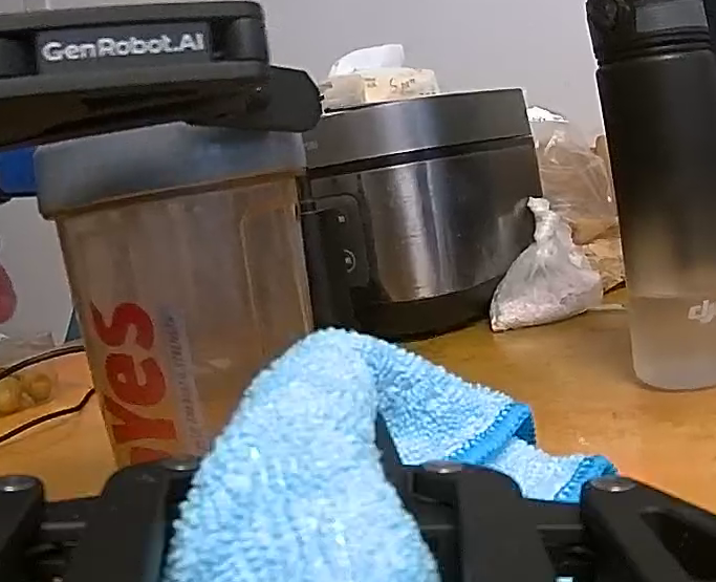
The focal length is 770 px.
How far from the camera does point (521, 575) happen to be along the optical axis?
7.5 cm

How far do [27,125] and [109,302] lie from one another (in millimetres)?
93

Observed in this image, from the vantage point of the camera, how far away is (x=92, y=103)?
16.3cm

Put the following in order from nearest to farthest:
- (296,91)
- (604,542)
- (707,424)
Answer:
(604,542), (296,91), (707,424)

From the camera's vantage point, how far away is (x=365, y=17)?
46.64 inches

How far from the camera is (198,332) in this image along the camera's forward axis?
0.244m

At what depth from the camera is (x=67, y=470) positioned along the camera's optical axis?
457 mm

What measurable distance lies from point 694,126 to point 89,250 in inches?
12.70

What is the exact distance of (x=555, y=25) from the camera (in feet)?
3.409

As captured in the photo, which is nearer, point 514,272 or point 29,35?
point 29,35

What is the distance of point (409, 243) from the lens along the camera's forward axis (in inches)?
25.67

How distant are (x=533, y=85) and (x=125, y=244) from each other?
3.083 ft

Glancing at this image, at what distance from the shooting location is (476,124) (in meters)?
0.674

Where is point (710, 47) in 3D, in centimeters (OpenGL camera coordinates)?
(20.2, 13.4, -39.5)

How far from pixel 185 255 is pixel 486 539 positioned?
0.174 metres

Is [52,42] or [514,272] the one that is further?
[514,272]

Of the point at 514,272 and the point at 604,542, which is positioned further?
the point at 514,272

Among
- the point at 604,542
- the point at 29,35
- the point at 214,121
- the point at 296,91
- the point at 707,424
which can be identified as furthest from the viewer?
the point at 707,424

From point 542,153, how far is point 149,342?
0.701 m

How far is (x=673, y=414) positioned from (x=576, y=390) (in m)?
0.083

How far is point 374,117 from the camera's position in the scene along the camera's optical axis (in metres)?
0.633

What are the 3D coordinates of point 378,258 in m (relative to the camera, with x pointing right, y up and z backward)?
(0.018, 0.027, -0.657)

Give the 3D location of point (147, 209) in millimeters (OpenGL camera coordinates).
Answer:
(-65, 25, -235)
